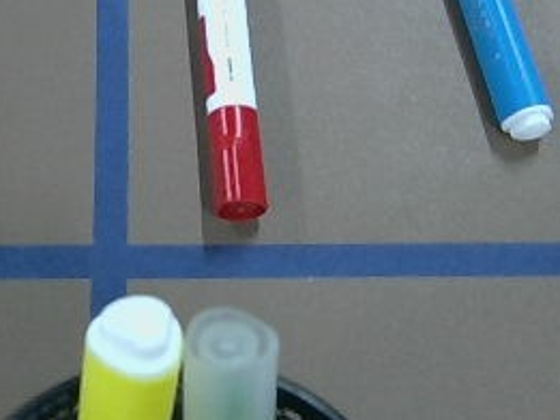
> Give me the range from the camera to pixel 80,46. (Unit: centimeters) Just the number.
30
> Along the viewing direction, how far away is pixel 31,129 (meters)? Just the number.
0.29
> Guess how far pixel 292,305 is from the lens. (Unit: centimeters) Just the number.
28
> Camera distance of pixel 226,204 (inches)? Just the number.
11
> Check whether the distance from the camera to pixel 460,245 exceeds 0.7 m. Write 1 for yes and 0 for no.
0
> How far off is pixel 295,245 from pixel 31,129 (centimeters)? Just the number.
9
